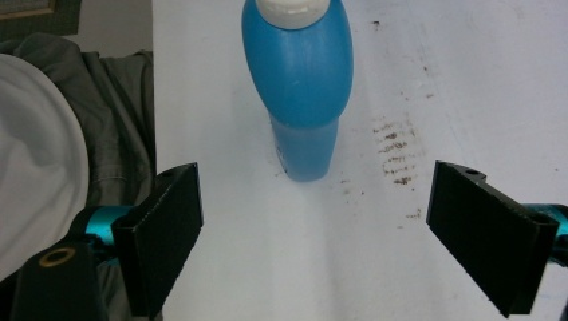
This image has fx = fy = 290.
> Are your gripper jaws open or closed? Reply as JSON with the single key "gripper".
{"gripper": "open"}
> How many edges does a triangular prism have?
A triangular prism has nine edges.
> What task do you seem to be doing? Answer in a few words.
Reaching to grasp a blue bottle
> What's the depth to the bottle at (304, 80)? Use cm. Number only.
13.4
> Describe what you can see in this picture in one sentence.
A blue bottle-like object with a whitish top is on a scuffed white surface between two black gripper jaws, with dark cloth and a round white object at the left.
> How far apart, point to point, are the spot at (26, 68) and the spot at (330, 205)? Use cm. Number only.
36.5
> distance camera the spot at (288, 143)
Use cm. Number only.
18.1
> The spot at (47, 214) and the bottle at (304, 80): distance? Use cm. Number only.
28.1
